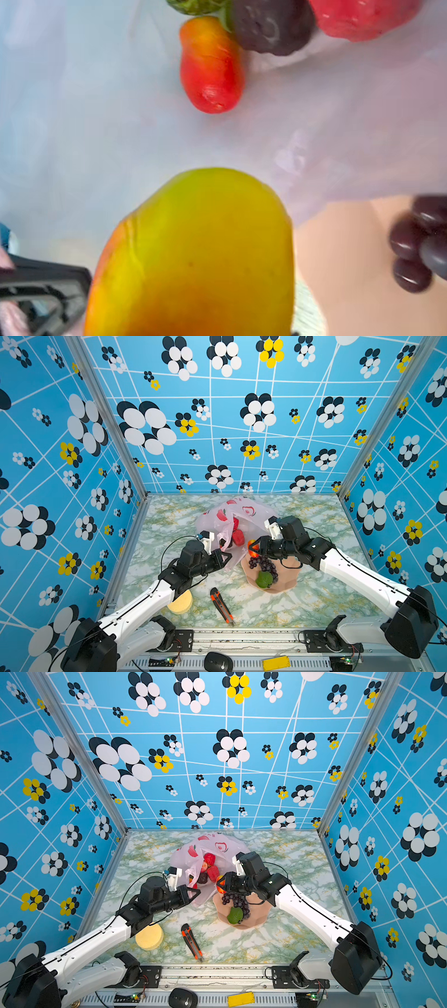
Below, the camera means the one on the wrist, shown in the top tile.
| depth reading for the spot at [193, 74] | 282 mm |
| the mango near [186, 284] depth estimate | 77 mm |
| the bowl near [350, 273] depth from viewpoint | 225 mm |
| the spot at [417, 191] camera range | 210 mm |
